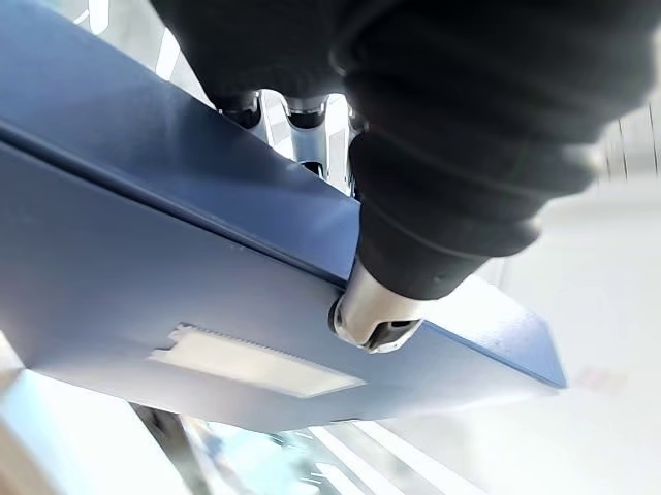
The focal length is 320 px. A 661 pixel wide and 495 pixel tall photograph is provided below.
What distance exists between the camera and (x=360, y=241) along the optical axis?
0.080 metres

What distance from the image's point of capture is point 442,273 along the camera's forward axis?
0.244ft

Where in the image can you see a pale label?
(254, 364)

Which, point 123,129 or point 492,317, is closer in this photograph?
point 123,129

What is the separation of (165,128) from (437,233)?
0.081 m

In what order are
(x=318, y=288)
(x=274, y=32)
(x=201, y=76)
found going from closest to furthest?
(x=274, y=32) < (x=201, y=76) < (x=318, y=288)

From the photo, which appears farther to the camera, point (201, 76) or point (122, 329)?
point (122, 329)

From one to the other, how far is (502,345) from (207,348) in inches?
6.02

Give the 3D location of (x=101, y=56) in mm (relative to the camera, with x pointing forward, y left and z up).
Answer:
(90, 66, 59)

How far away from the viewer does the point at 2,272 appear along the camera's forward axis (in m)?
0.115

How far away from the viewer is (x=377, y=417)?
9.94 inches

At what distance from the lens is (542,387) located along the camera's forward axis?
0.620 feet

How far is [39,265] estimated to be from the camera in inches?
4.37

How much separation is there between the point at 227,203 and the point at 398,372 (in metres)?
0.131

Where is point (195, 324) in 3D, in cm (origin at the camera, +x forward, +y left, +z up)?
(14.0, 6.1, -2.6)

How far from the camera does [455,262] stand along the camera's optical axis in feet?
0.234

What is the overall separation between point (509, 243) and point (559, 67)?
0.105 ft

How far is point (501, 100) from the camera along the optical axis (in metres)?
0.048
